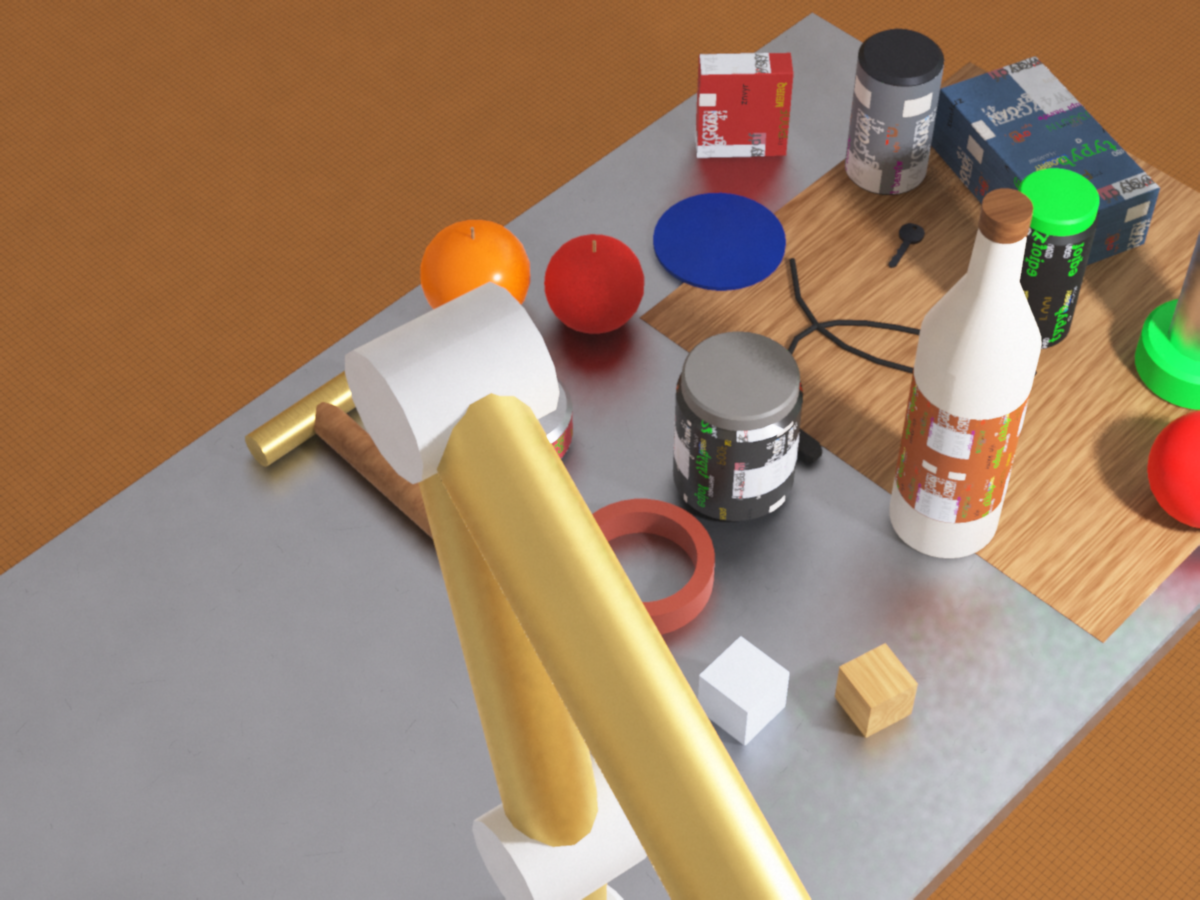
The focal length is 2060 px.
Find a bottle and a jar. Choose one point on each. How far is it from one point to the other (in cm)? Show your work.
Bottle: pixel (968, 393), depth ≈ 129.3 cm
Jar: pixel (737, 426), depth ≈ 136.7 cm
Difference in the image plane ≈ 14.2 cm
Depth difference = 136.7 - 129.3 = 7.4 cm
Total distance = √(difference in the image plane² + depth difference²) = √(14.2² + 7.4²) = 16.0 cm
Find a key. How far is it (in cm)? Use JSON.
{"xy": [908, 238], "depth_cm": 161.9}
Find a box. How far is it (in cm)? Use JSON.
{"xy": [1039, 134], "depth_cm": 160.8}
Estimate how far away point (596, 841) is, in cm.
109.5
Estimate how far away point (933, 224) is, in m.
1.633
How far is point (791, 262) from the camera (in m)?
1.601
